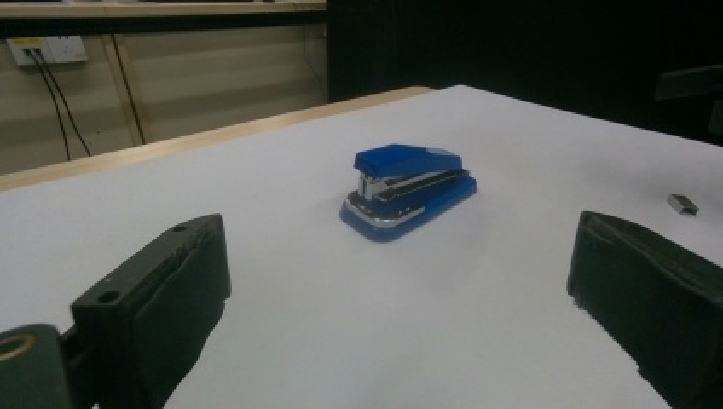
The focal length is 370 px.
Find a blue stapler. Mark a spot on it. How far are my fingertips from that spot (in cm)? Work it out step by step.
Where the fingertips would meet: pixel (393, 229), depth ≈ 11.4 cm
Blue stapler: pixel (415, 183), depth ≈ 31.0 cm
Forward = object depth - fingertip depth = 31.0 - 11.4 = 19.6 cm
Right of the fingertips ≈ 3.5 cm
Down from the fingertips ≈ -2.6 cm
Total distance = sqrt(forward^2 + right^2 + down^2) = sqrt(19.6^2 + 3.5^2 + (-2.6)^2) = 20.1 cm
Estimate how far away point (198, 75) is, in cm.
143.6
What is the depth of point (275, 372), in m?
0.189
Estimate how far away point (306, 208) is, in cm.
32.0
